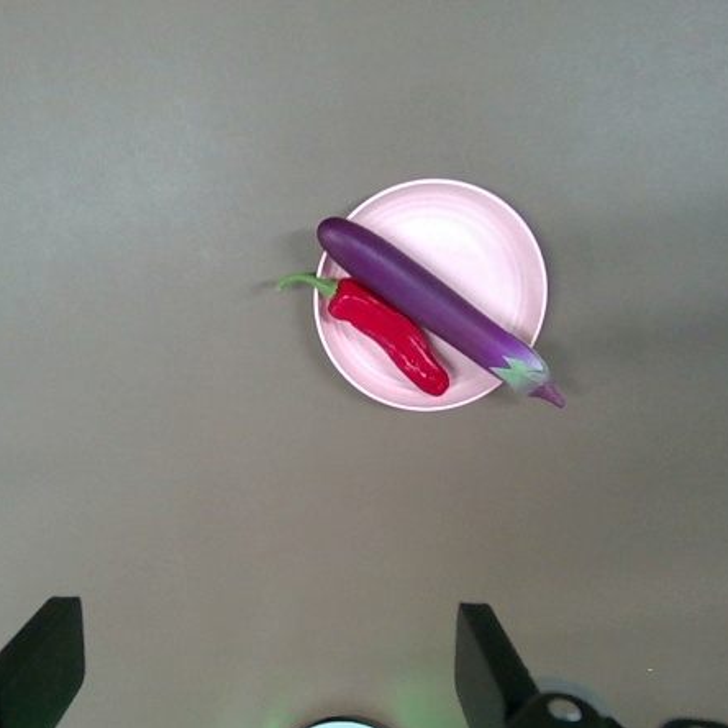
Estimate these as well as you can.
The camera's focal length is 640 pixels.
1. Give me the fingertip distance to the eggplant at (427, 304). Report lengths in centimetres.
39.8
